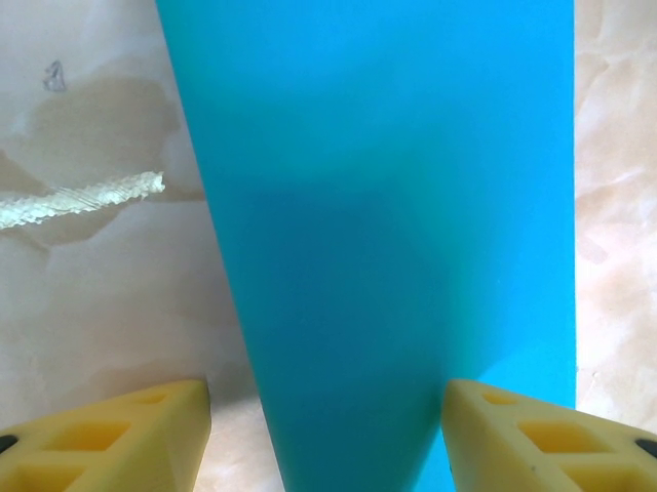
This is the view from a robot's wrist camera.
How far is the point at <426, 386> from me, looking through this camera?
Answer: It's 10.5 cm away.
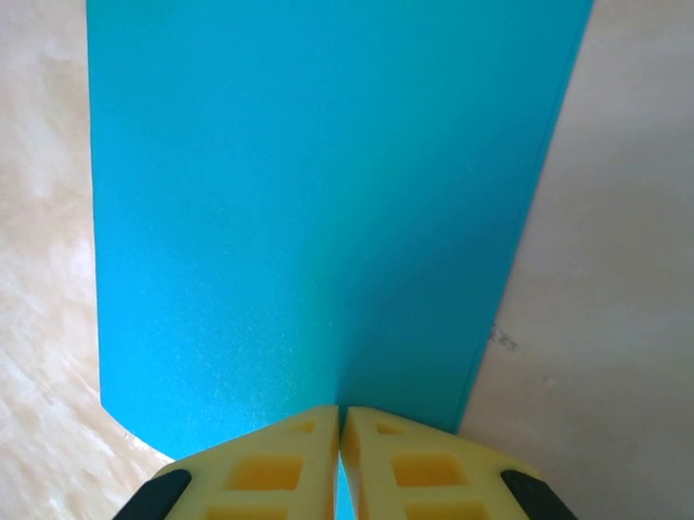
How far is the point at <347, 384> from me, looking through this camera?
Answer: It's 8.5 cm away.
